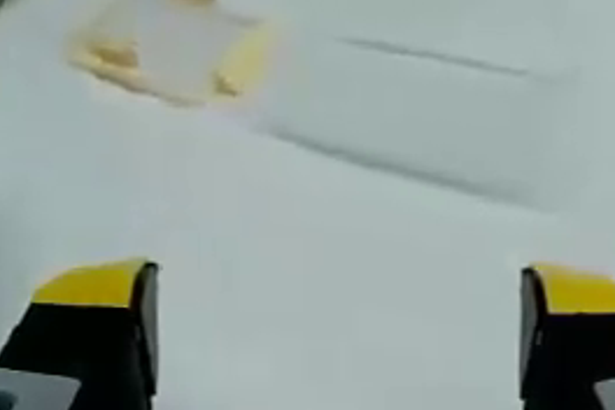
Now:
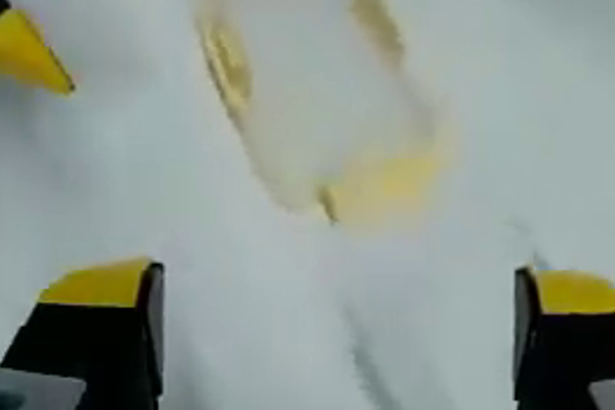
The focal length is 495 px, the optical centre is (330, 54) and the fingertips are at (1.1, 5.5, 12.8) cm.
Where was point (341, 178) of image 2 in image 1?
[224, 68]
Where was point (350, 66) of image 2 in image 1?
[190, 20]
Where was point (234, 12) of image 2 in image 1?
[100, 31]
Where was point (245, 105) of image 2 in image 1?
[139, 72]
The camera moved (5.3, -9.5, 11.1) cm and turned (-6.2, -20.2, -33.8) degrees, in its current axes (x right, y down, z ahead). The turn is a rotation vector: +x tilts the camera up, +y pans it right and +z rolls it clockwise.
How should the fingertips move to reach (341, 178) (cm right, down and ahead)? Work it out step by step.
Same point in image 1: (224, 68)
Lens distortion: small
Without the rotation = (224, 68) rotated by (6.2, 20.2, 33.8) degrees = (416, 6)
Shift in y = 6 − 178 = -172 px
Pixels from centre = 6 − 54 = -48 px
Depth = (focal length × move down − pixels from centre × move ahead) ÷ shift = (495 × (-9.5) − (-48) × 11.1) ÷ (-172) = (-4702.5 − (-532.8)) ÷ (-172) = -4169.7 ÷ (-172) = 24.2 cm
Right of the camera = (x − centre x) × depth ÷ focal length = (341 − 330) × 24.2 ÷ 495 = 0.5 cm
Down from the camera = (y − centre y) × depth ÷ focal length = (178 − 54) × 24.2 ÷ 495 = 6.1 cm
From the fingertips = (right, down, depth) − fingertips = (0.5, 6.1, 24.2) − (1.1, 5.5, 12.8) = (-0.6, 0.6, 11.4) cm
Would the fingertips close on that exact spot? no
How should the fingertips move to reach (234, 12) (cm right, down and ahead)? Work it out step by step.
Same point in image 1: (100, 31)
Lens distortion: too large to triangulate
Estimated depth ≈ 33.2 cm
Right of the camera ≈ -6.6 cm
Down from the camera ≈ -2.8 cm
From the fingertips = (right, down, depth) − fingertips = (-6.6, -2.8, 33.2) − (1.1, 5.5, 12.8) = (-7.7, -8.3, 20.4) cm
Would the fingertips close on that exact spot? no
